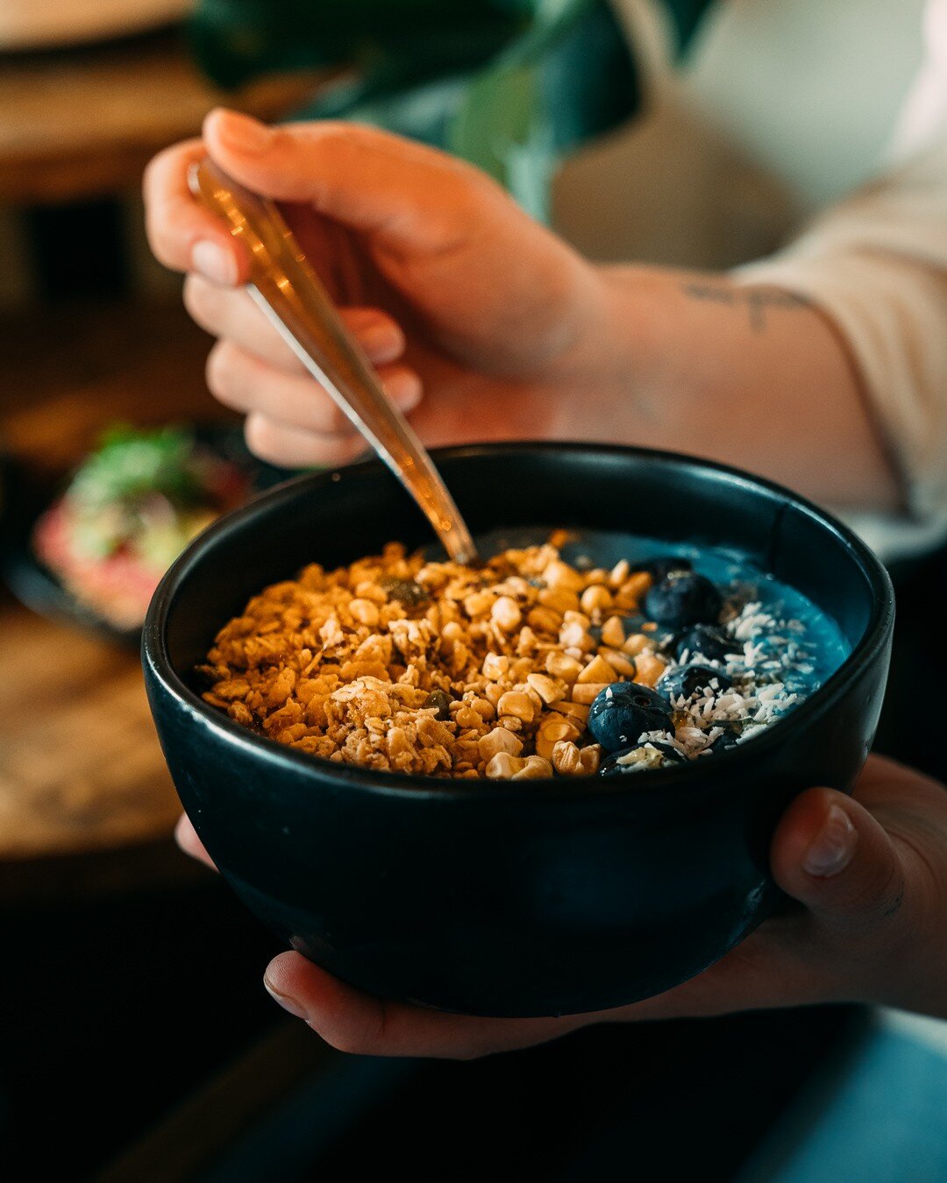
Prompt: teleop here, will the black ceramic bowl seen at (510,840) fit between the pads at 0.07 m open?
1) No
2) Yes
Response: 1) No

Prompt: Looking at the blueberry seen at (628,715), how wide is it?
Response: 0.017 m.

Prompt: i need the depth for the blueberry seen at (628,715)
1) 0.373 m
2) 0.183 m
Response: 1) 0.373 m

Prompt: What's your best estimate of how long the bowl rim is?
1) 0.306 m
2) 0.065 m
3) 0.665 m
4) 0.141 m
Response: 4) 0.141 m

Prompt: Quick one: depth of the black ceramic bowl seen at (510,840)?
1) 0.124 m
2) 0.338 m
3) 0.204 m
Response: 2) 0.338 m

